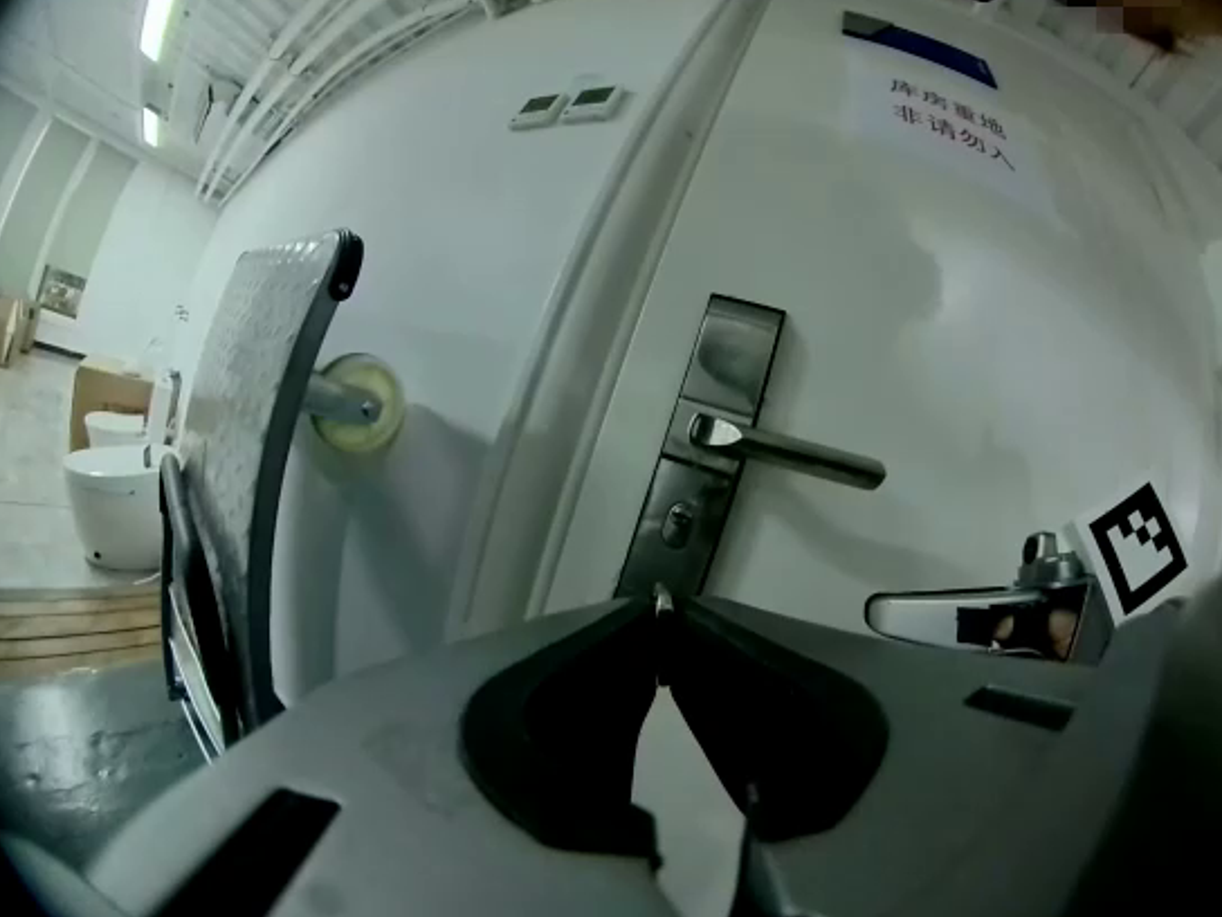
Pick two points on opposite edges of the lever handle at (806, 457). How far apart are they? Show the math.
Actual size ≈ 13.0 cm
Edge pixels: (689, 427), (883, 478)
Size in pixels = √((883 - 689)² + (478 - 427)²) = 201 px
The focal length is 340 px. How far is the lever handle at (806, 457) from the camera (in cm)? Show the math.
Depth = focal length × actual size / size in pixels = 340 × 13.0 / 201 = 22.0 cm
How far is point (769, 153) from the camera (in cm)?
30.1
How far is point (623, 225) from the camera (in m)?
0.33
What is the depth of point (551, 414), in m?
0.32
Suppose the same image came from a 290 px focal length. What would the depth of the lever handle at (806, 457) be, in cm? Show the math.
Depth = focal length × actual size / size in pixels = 290 × 13.0 / 201 = 18.8 cm
